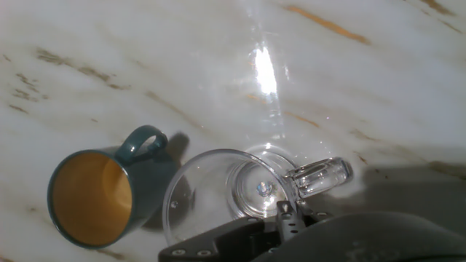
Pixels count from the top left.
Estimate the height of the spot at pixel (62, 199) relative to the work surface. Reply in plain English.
Its height is 9.1 cm.

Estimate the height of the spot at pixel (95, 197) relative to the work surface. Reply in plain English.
It's 4.6 cm up.

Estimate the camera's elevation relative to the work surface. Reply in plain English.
It's 34.5 cm up.

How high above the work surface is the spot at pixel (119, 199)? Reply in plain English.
It's 1.6 cm up.

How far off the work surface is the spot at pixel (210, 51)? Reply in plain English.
It's 0.0 cm up.

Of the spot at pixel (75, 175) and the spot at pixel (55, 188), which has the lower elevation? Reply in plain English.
It's the spot at pixel (75, 175).

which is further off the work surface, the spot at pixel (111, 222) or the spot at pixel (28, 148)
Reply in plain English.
It's the spot at pixel (111, 222).

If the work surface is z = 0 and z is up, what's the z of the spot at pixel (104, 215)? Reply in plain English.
Its height is 4.9 cm.

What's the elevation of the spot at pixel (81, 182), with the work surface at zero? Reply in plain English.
Its height is 6.7 cm.

